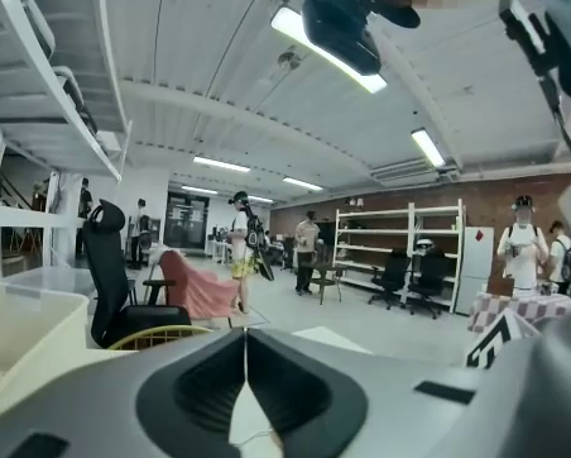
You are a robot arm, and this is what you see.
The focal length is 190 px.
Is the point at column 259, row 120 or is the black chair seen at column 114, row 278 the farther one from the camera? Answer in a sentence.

The point at column 259, row 120 lies farther out.

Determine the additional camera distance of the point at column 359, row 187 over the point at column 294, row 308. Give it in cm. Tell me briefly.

Something like 234 cm.

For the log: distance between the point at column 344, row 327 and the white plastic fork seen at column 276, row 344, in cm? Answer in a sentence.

No white plastic fork in view, so I can't say.

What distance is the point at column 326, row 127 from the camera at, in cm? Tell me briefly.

293 cm or so.

